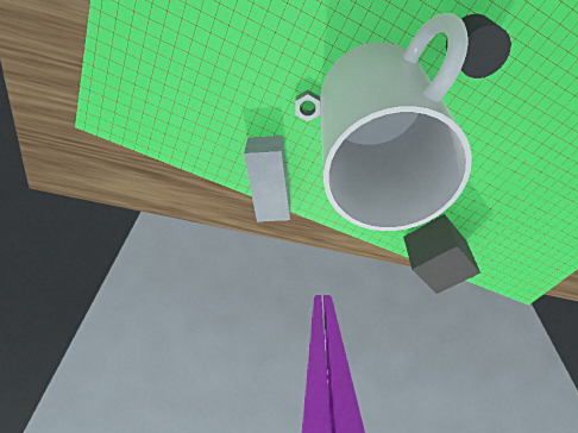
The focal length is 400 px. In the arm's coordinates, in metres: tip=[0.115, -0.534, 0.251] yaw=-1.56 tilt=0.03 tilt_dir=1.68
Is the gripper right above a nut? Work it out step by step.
Nut: at (307, 113)
Going straight down, the gripper lands at: (316, 81)
Offset right in the picture ≈ -0.006 m
Offset up in the picture ≈ -0.023 m
Picture right, in the arm's axes = (cos(yaw), sin(yaw)) = (cos(-1.56), sin(-1.56)) = (0.011, -1.000)
Picture up, in the arm's axes = (-sin(yaw), cos(yaw)) = (1.000, 0.011)
Move = offset right × picture right + offset up × picture up = -0.006 × (0.011, -1.000) + (-0.023) × (1.000, 0.011) = (-0.023, 0.006) m
Target = tip + move = (0.115, -0.534) + (-0.023, 0.006) = (0.092, -0.528) m
Distance to move = √((-0.023)² + 0.006²) = 0.024 m
Lined up (within 0.02 m)? 0.024 ≥ 0.02, so no
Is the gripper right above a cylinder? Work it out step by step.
Cylinder: at (484, 46)
Going straight down, the gripper lands at: (316, 81)
Offset right in the picture ≈ 0.108 m
Offset up in the picture ≈ 0.037 m
Picture right, in the arm's axes = (cos(yaw), sin(yaw)) = (cos(-1.56), sin(-1.56)) = (0.011, -1.000)
Picture up, in the arm's axes = (-sin(yaw), cos(yaw)) = (1.000, 0.011)
Move = offset right × picture right + offset up × picture up = 0.108 × (0.011, -1.000) + 0.037 × (1.000, 0.011) = (0.038, -0.108) m
Target = tip + move = (0.115, -0.534) + (0.038, -0.108) = (0.153, -0.642) m
Distance to move = √(0.038² + (-0.108)²) = 0.114 m
Lined up (within 0.02 m)? 0.114 ≥ 0.02, so no
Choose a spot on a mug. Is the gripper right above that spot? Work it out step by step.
Mug: at (400, 148)
Going straight down, the gripper lands at: (316, 81)
Offset right in the picture ≈ 0.069 m
Offset up in the picture ≈ -0.043 m
Picture right, in the arm's axes = (cos(yaw), sin(yaw)) = (cos(-1.56), sin(-1.56)) = (0.011, -1.000)
Picture up, in the arm's axes = (-sin(yaw), cos(yaw)) = (1.000, 0.011)
Move = offset right × picture right + offset up × picture up = 0.069 × (0.011, -1.000) + (-0.043) × (1.000, 0.011) = (-0.042, -0.069) m
Target = tip + move = (0.115, -0.534) + (-0.042, -0.069) = (0.073, -0.603) m
Distance to move = √((-0.042)² + (-0.069)²) = 0.081 m
Lined up (within 0.02 m)? 0.081 ≥ 0.02, so no
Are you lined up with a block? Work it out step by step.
Block: at (268, 177)
Going straight down, the gripper lands at: (316, 81)
Offset right in the picture ≈ -0.038 m
Offset up in the picture ≈ -0.071 m
Picture right, in the arm's axes = (cos(yaw), sin(yaw)) = (cos(-1.56), sin(-1.56)) = (0.011, -1.000)
Picture up, in the arm's axes = (-sin(yaw), cos(yaw)) = (1.000, 0.011)
Move = offset right × picture right + offset up × picture up = -0.038 × (0.011, -1.000) + (-0.071) × (1.000, 0.011) = (-0.071, 0.037) m
Target = tip + move = (0.115, -0.534) + (-0.071, 0.037) = (0.044, -0.497) m
Distance to move = √((-0.071)² + 0.037²) = 0.080 m
Lined up (within 0.02 m)? 0.080 ≥ 0.02, so no
